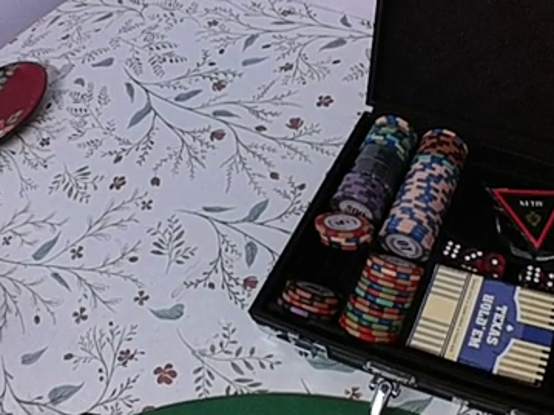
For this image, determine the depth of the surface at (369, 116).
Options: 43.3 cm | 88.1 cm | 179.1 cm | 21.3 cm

43.3 cm

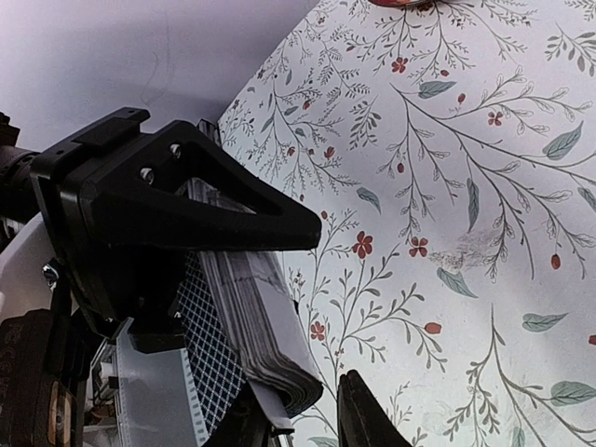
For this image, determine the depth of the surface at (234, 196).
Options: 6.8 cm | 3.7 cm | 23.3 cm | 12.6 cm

12.6 cm

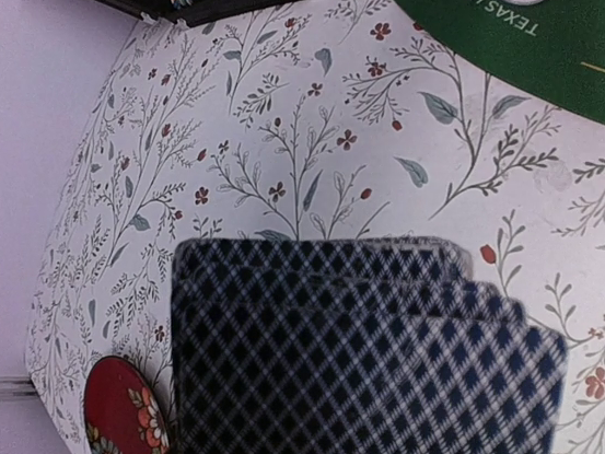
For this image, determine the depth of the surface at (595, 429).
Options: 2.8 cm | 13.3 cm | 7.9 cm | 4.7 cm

13.3 cm

